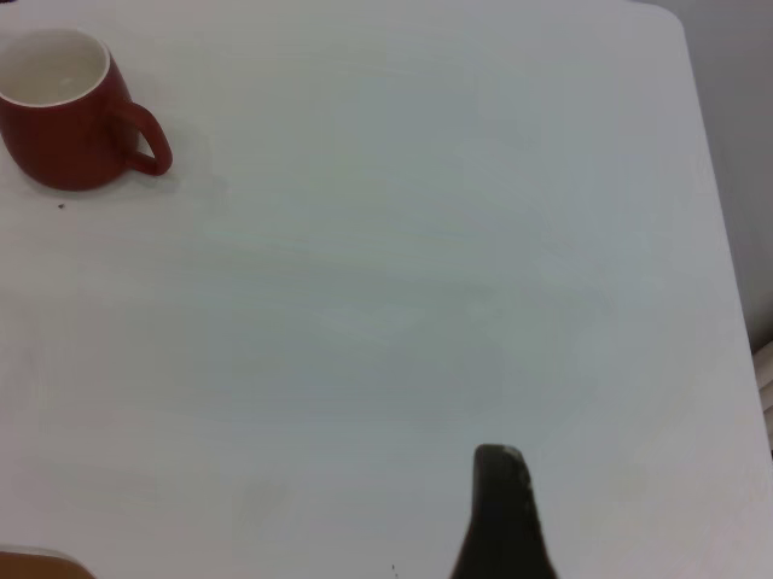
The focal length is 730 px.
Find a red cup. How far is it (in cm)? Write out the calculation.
Location: (74, 113)
Edge pixels: (62, 30), (95, 187)
Span in pixels = √((95 − 62)² + (187 − 30)²) = 160 px
Actual span ≈ 10.7 cm
Depth = focal length × actual span ÷ span in pixels = 730 × 10.7 ÷ 160 = 48.8 cm
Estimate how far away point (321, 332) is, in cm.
50.2
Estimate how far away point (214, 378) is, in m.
0.48
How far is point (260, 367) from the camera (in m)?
0.48
